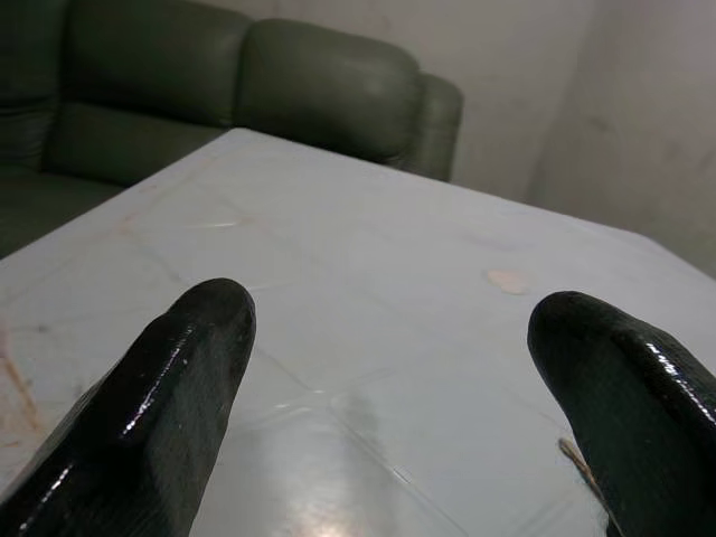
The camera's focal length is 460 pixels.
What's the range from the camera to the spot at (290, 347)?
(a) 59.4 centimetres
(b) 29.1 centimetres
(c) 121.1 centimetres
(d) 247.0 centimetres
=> (b)
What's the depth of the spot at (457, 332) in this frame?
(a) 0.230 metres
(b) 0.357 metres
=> (b)
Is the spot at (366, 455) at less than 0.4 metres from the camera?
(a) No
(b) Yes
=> (b)
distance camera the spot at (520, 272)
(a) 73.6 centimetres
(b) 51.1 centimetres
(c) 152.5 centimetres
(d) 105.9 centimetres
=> (b)
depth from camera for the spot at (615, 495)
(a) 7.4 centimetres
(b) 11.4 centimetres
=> (a)
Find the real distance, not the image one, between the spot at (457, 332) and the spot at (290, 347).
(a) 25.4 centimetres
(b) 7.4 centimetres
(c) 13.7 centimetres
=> (c)
